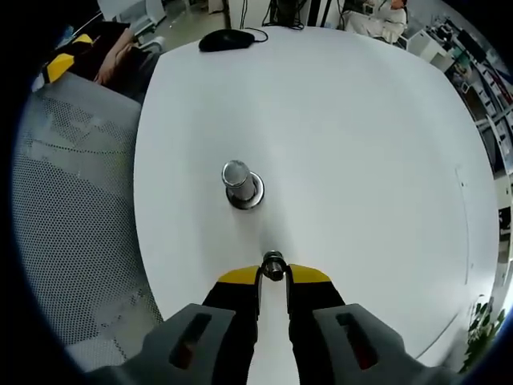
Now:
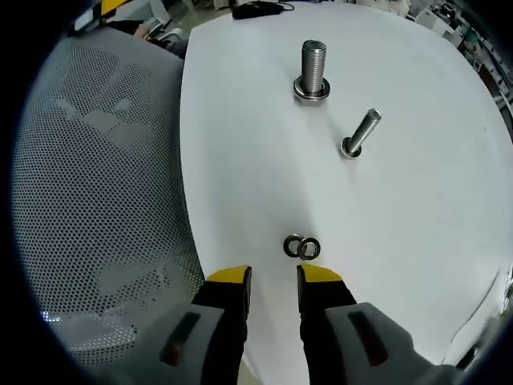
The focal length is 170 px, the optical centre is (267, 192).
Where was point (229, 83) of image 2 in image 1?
[173, 163]
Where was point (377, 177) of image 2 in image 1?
hidden
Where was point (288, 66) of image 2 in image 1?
[231, 143]
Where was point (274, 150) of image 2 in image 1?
[206, 251]
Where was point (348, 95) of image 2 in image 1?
[288, 189]
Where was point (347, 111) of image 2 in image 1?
[282, 212]
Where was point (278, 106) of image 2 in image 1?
[213, 204]
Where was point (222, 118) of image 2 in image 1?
[165, 208]
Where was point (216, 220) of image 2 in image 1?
[168, 295]
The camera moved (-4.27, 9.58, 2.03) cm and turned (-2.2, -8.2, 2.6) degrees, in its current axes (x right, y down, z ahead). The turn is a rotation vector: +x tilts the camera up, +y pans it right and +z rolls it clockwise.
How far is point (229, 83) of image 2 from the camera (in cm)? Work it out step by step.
Same point in image 1: (173, 163)
Lens distortion: too large to triangulate
Depth ~ 17.5 cm
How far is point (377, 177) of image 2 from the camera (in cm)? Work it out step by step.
Same point in image 1: hidden, so can't triangulate
Depth ~ 13.2 cm
